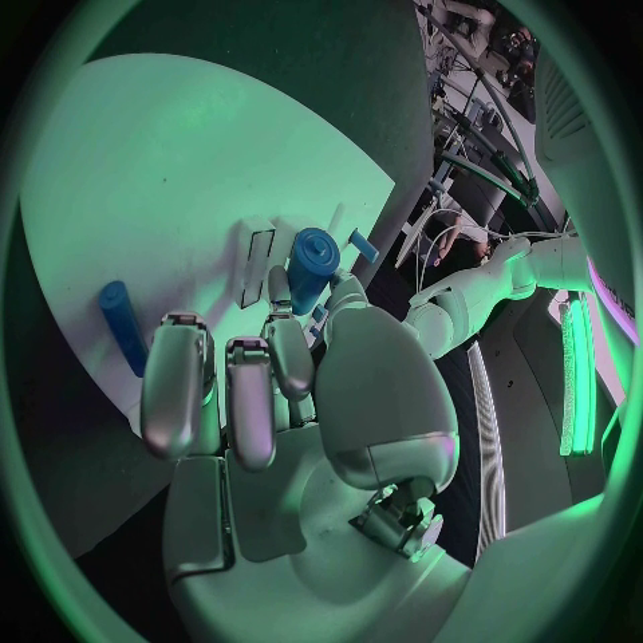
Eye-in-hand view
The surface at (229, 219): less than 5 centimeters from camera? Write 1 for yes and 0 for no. 0
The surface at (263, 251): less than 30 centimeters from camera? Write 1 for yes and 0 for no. 1
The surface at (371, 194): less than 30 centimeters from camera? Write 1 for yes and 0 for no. 1
